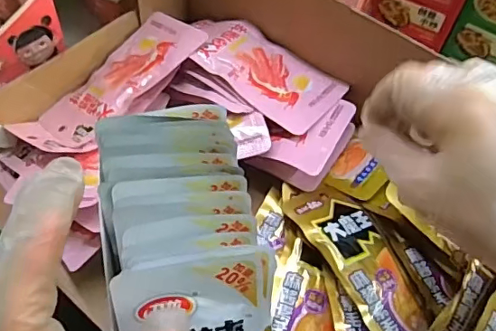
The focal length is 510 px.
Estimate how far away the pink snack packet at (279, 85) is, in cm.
41.5
